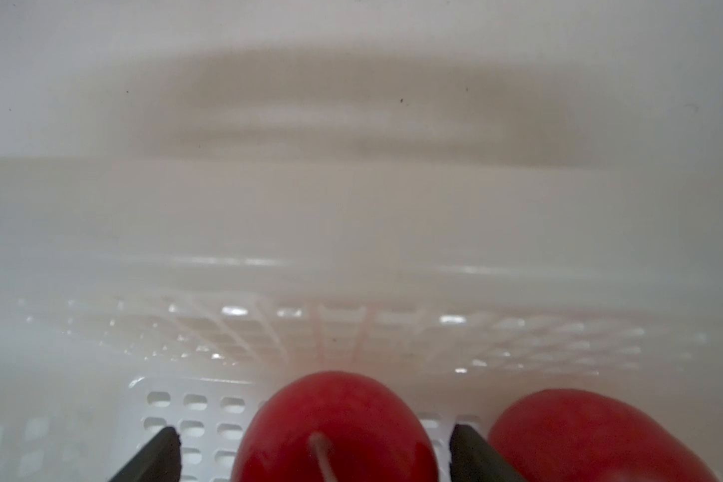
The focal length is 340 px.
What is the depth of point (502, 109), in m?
0.161
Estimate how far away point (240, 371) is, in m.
0.137
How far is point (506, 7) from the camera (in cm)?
17.2
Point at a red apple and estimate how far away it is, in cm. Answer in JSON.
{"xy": [335, 461], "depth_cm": 7.6}
